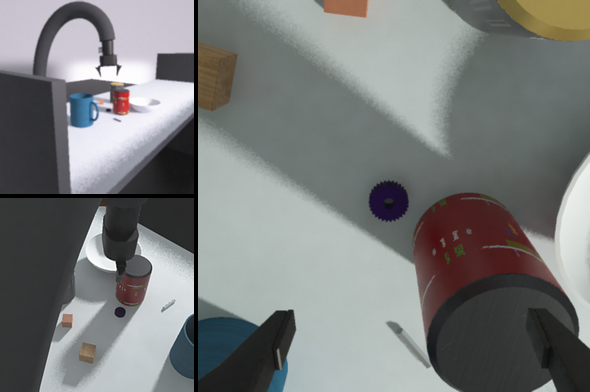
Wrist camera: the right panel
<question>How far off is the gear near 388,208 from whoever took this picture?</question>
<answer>28.7 centimeters</answer>
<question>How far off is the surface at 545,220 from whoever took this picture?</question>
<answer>30.4 centimeters</answer>
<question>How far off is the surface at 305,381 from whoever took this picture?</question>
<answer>35.1 centimeters</answer>
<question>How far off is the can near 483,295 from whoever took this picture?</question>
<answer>19.4 centimeters</answer>
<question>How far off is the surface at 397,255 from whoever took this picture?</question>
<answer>31.1 centimeters</answer>
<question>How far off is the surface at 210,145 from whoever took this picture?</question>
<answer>27.8 centimeters</answer>
